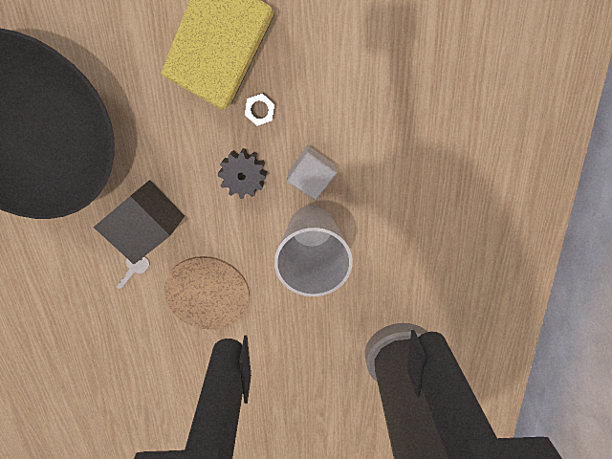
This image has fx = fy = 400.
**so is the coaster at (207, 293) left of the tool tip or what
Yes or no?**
Yes.

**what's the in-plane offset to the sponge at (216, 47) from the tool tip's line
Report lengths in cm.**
left 7.7, up 11.3

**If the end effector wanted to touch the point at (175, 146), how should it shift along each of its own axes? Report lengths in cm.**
left 13.4, up 2.2, forward 27.8

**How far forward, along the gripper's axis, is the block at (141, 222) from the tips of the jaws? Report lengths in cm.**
22.7

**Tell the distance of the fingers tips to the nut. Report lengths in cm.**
27.4

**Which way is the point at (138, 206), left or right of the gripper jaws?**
left

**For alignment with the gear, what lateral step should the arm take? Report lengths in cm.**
left 6.9

